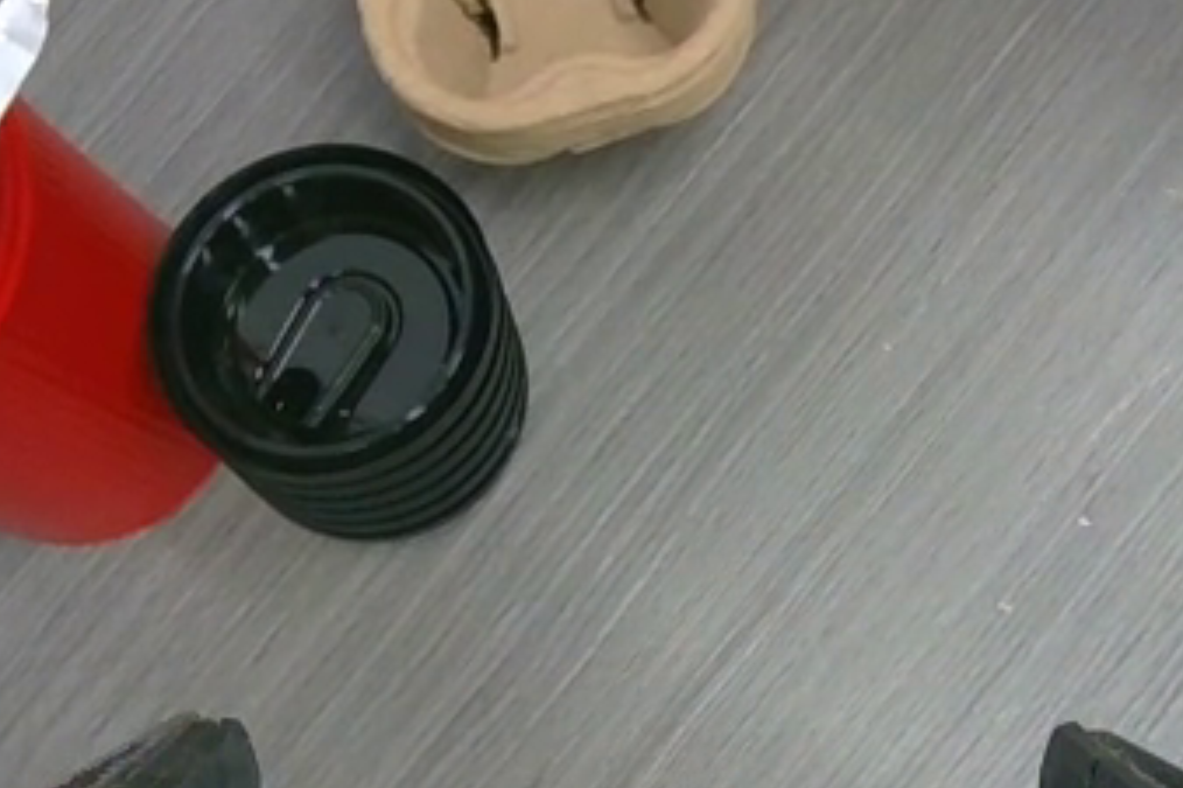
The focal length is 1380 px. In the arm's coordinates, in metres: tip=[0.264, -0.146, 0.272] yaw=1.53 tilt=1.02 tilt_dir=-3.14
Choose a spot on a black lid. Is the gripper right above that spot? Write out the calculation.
Black lid: pixel (334, 327)
Spot straight below the gripper: (719, 765)
Error right in the image ≈ -0.099 m
Error up in the image ≈ 0.114 m
Image right, in the arm's axes = (cos(yaw), sin(yaw)) = (cos(1.53), sin(1.53)) = (0.041, 0.999)
Image up, in the arm's axes = (-sin(yaw), cos(yaw)) = (-0.999, 0.041)
Move = error right × image right + error up × image up = -0.099 × (0.041, 0.999) + 0.114 × (-0.999, 0.041) = (-0.118, -0.094) m
New position = tip + move = (0.264, -0.146) + (-0.118, -0.094) = (0.146, -0.240) m
Distance to move = √((-0.118)² + (-0.094)²) = 0.151 m
Lined up (within 0.02 m)? 0.151 ≥ 0.02, so no
